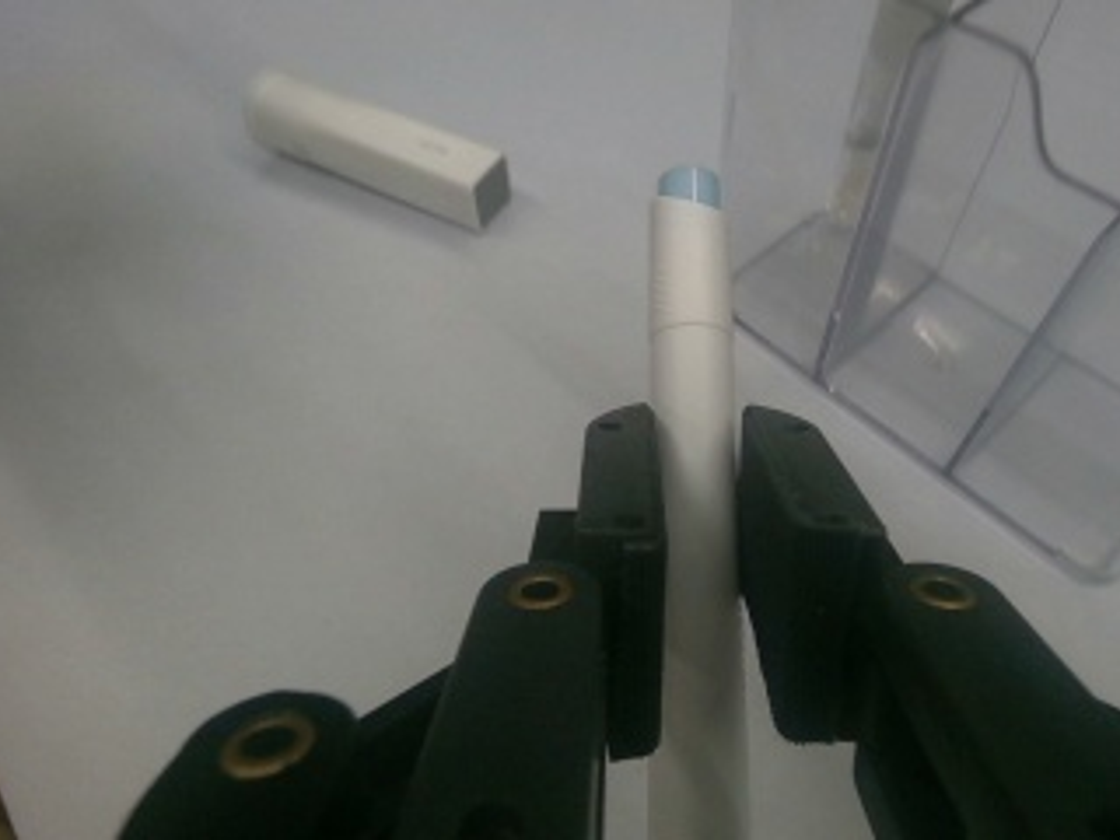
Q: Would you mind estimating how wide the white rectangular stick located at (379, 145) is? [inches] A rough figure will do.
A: roughly 1 in
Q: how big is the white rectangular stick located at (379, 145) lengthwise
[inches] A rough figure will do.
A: Looks like 4 in.
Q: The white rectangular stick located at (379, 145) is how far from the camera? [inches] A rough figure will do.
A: About 9 in from the camera.
